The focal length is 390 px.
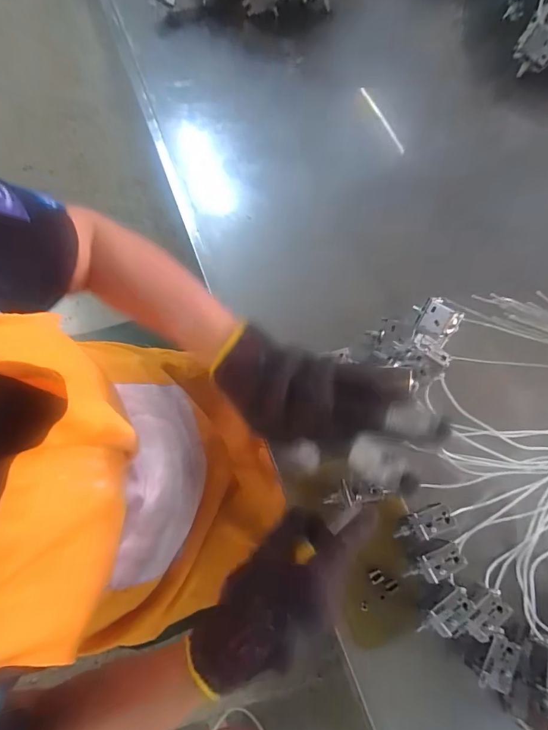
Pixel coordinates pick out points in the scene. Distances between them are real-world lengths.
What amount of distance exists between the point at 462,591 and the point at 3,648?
34.6cm

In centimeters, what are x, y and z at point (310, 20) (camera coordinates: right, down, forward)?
(5.7, -56.4, 69.1)

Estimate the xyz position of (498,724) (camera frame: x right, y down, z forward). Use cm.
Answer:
(29.2, 46.9, 48.6)

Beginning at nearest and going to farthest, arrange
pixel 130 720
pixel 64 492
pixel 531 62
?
pixel 64 492 → pixel 130 720 → pixel 531 62

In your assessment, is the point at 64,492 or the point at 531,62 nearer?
the point at 64,492

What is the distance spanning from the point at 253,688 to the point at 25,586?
3.253ft

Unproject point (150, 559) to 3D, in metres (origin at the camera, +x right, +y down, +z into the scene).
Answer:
(-0.130, 0.205, 0.385)

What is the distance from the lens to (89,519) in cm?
25.1

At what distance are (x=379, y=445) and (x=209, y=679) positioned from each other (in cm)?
19.6

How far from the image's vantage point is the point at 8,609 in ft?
0.656

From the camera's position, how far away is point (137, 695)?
27.7 cm

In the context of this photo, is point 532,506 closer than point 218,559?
Yes

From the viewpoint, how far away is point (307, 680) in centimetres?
91.3

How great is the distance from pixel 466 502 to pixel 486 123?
59.2 centimetres

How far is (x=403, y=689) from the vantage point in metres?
0.526

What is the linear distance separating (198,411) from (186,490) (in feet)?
0.420

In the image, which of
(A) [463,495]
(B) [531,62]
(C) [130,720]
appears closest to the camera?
(C) [130,720]

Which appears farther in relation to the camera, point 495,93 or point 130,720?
point 495,93

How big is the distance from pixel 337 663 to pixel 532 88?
3.957 feet

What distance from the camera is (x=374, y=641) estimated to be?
1.183 feet

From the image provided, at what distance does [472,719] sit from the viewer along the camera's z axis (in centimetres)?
49.1

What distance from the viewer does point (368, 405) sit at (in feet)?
0.948

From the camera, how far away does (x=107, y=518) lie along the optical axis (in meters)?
0.274
